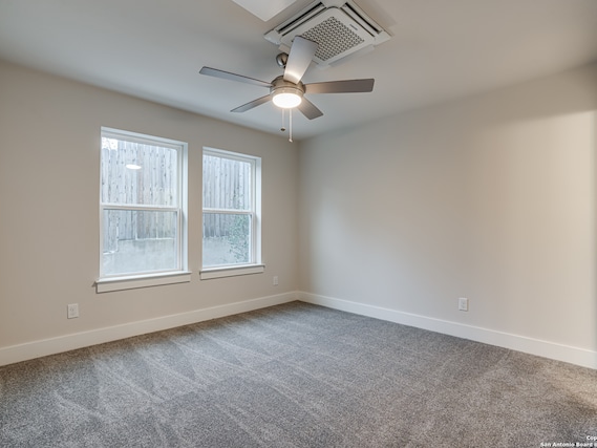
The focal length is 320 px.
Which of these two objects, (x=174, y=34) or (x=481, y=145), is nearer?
(x=174, y=34)

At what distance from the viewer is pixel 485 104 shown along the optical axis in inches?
126

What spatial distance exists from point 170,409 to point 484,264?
3.01 meters

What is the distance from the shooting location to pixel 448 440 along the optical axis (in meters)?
1.75

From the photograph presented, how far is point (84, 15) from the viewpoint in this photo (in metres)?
2.03

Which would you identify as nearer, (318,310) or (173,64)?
(173,64)

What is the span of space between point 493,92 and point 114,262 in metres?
4.14

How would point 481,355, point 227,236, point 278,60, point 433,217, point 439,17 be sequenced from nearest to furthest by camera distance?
1. point 439,17
2. point 278,60
3. point 481,355
4. point 433,217
5. point 227,236

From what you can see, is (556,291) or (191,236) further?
(191,236)

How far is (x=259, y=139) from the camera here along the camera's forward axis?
14.8ft

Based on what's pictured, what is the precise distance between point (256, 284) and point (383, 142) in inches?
98.7

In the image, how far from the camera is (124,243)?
3.37 metres

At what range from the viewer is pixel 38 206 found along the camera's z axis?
9.07ft

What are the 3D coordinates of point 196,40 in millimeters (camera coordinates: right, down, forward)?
(-732, -1317, 2302)

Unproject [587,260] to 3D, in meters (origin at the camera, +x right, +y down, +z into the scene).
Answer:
(2.39, 0.30, 2.70)

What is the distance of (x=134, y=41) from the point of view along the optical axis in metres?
2.31

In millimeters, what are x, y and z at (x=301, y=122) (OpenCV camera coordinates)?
(37, -1290, 4087)

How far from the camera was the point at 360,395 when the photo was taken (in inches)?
86.9

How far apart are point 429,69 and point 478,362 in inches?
98.5

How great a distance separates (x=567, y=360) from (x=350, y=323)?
1954 millimetres

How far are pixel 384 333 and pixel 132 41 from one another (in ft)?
11.4

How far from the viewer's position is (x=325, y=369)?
2591 millimetres

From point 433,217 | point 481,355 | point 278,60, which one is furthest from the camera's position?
point 433,217
